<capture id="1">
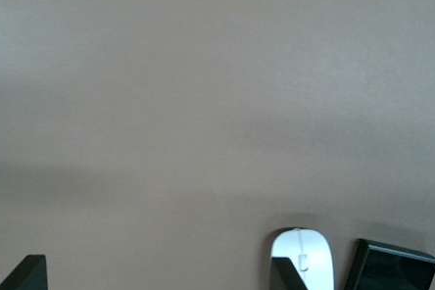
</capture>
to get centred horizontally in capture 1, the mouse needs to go left.
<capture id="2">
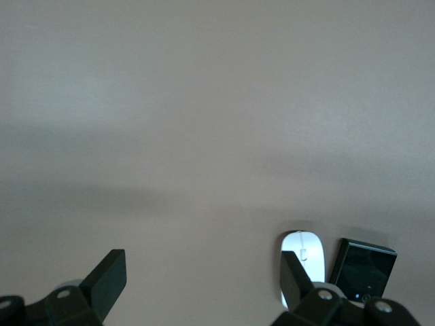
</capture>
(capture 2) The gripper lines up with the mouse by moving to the right.
